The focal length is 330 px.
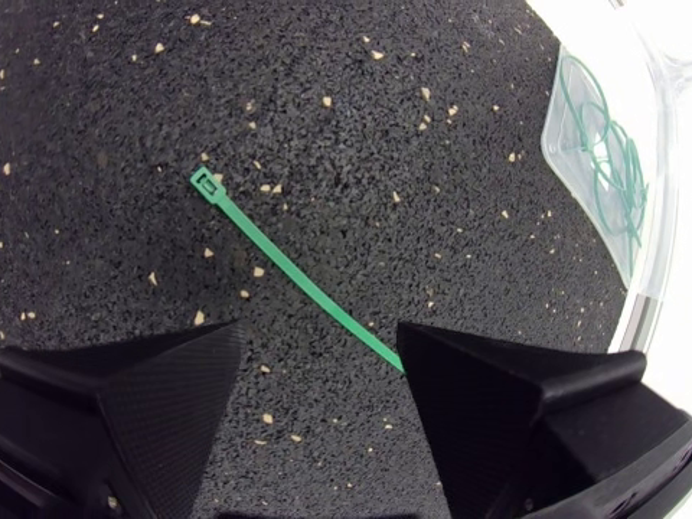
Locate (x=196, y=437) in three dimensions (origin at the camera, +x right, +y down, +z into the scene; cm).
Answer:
(-4.0, 4.9, 7.3)

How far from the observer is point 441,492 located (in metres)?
0.19

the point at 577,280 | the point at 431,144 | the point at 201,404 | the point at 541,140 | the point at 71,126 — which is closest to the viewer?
the point at 201,404

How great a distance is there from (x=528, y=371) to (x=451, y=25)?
0.19 meters

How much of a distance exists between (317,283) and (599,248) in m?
0.25

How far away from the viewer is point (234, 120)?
4.84 inches

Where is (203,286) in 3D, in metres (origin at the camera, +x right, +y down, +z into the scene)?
(-0.059, 0.012, 0.127)

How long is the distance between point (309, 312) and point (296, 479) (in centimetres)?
10.0

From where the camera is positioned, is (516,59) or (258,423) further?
(516,59)

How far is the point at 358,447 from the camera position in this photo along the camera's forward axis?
0.16 m

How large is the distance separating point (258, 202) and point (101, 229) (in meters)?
0.07

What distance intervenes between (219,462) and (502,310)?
0.594 feet

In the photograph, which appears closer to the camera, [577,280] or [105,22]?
[105,22]

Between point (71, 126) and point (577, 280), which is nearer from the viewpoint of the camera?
point (71, 126)

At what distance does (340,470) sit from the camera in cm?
16.0

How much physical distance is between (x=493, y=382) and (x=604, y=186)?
261mm

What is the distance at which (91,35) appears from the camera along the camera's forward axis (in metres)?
0.09

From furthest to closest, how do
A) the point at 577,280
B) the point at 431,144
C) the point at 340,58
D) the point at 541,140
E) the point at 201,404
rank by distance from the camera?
the point at 577,280 > the point at 541,140 > the point at 431,144 > the point at 340,58 > the point at 201,404

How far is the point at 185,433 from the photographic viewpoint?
0.219ft

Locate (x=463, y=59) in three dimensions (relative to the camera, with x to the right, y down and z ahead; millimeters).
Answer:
(71, -116, 158)

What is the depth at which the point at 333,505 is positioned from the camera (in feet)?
0.53

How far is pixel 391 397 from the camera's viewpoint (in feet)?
0.54

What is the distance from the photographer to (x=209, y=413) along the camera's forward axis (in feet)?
0.27
